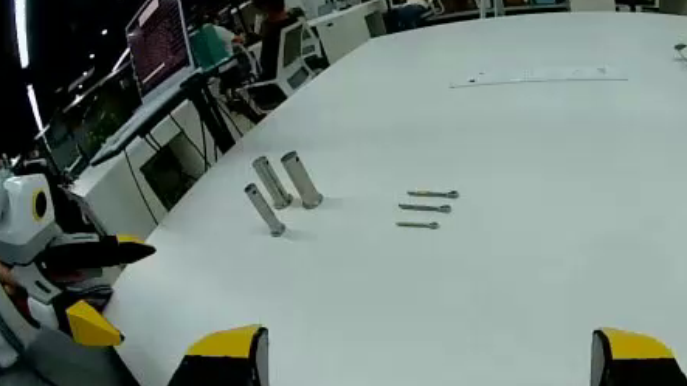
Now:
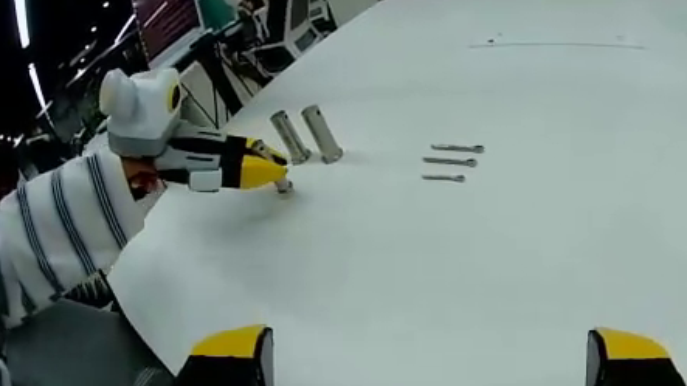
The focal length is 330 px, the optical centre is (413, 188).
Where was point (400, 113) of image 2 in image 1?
[382, 158]
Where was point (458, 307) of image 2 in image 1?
[430, 351]
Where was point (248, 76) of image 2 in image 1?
[242, 113]
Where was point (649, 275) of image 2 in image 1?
[624, 314]
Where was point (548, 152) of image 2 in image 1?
[524, 194]
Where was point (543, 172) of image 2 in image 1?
[519, 215]
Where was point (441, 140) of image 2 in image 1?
[417, 186]
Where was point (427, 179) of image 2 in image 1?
[401, 226]
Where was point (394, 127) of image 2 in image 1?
[375, 172]
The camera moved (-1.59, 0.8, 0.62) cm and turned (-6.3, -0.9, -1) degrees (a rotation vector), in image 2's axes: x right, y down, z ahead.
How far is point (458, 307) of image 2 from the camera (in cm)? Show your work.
Match in image 1: (430, 351)
Lens distortion: too large to triangulate
Estimated depth: about 19.9 cm
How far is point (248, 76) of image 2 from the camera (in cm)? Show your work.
Match in image 1: (242, 113)
Lens distortion: too large to triangulate
Estimated depth: about 205.7 cm
